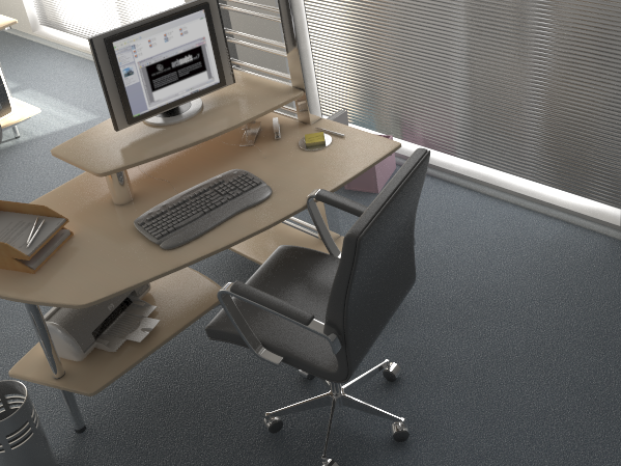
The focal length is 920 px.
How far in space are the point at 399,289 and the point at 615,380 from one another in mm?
931

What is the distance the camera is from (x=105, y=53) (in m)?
3.29

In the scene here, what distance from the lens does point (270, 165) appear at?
3481 mm

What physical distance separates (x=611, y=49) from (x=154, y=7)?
3123 millimetres

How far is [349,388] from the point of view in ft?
11.0

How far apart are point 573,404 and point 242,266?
5.38 ft

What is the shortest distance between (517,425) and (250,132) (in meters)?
1.52

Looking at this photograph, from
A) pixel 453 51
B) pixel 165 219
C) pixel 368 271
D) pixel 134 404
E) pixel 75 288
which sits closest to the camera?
pixel 368 271

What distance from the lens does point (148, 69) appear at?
3399 millimetres

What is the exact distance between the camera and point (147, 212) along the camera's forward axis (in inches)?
130

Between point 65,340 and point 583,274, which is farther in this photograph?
point 583,274

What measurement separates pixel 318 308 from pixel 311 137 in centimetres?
79

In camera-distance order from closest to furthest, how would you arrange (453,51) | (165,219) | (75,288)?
(75,288), (165,219), (453,51)

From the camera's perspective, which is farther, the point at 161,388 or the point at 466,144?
the point at 466,144

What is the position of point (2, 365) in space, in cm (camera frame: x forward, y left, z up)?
(392, 127, -55)

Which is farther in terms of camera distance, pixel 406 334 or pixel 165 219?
pixel 406 334

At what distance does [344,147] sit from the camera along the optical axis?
11.5 feet

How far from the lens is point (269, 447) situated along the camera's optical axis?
3.33 m

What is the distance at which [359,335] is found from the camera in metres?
2.82

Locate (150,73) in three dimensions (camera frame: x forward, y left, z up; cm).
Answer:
(341, 59, 59)

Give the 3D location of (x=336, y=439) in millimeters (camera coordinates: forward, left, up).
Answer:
(3309, -94, -727)

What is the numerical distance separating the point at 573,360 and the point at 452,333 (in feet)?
1.58

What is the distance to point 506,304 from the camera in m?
3.74
